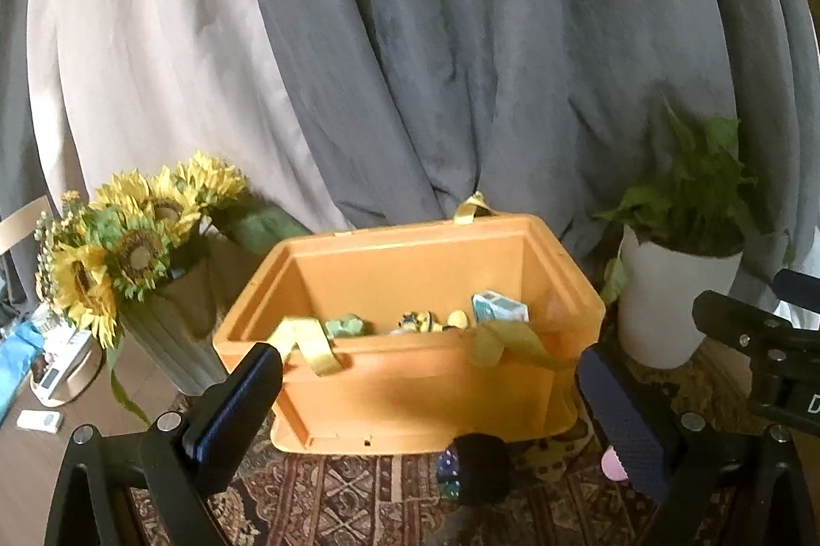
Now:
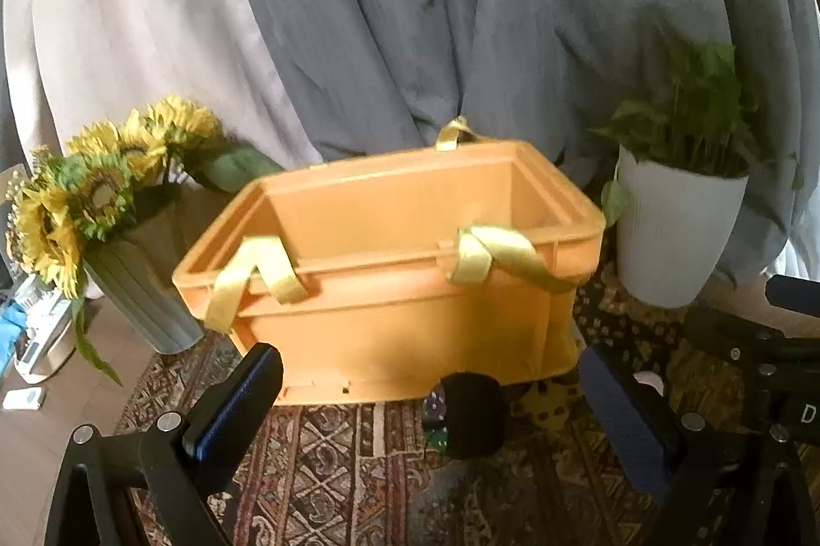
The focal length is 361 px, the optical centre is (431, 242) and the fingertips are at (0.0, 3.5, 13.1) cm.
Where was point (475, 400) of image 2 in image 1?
[483, 457]
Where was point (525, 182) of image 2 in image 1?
[535, 257]
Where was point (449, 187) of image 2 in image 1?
[465, 258]
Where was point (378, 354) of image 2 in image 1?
[397, 413]
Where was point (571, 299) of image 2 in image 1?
[571, 371]
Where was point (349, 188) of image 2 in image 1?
[371, 256]
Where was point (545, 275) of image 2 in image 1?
[548, 360]
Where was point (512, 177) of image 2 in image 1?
[523, 250]
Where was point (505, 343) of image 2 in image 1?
[511, 408]
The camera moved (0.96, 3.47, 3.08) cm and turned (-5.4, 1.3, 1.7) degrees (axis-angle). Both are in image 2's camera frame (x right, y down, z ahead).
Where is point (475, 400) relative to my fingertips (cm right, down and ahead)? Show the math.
In image 1: (483, 457)
Lens distortion: too large to triangulate
Depth by eye: about 20.9 cm
Right of the camera: about 2.8 cm
Down from the camera: about 9.8 cm
Offset = (right, down, depth) - fingertips = (2.8, 9.8, 20.9) - (0.0, 3.5, 13.1) = (2.8, 6.3, 7.8) cm
Between the fingers? no
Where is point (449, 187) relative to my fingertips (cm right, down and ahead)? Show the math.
In image 1: (465, 258)
Lens distortion: small
With the camera's turn undone = (465, 258) rotated by (5.4, -1.3, -1.7) degrees = (457, 223)
Parallax in y = 223 - 187 = 36 px
Pixels from centre = 223 - 242 = -19 px
Depth = (focal length * move down - pixels from centre * move ahead) / parallax = (361 * 3.47 - (-19) * 3.08) / 36 = (1252.67 - (-58.52)) / 36 = 1311.19 / 36 = 36.4 cm
Right of the camera = (x - centre x) * depth / focal length = (449 - 431) * 36.4 / 361 = 1.8 cm
Down from the camera = (y - centre y) * depth / focal length = (187 - 242) * 36.4 / 361 = -5.5 cm
Offset = (right, down, depth) - fingertips = (1.8, -5.5, 36.4) - (0.0, 3.5, 13.1) = (1.8, -9.0, 23.3) cm
Between the fingers? no
